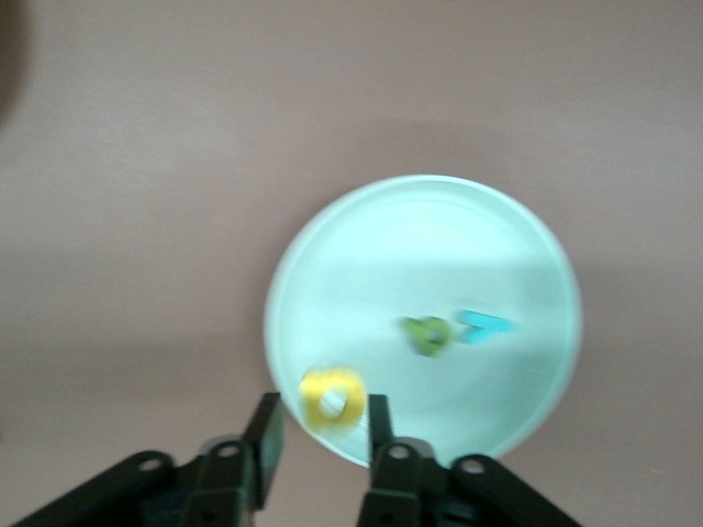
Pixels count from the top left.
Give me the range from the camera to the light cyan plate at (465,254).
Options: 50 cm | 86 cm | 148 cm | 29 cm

29 cm

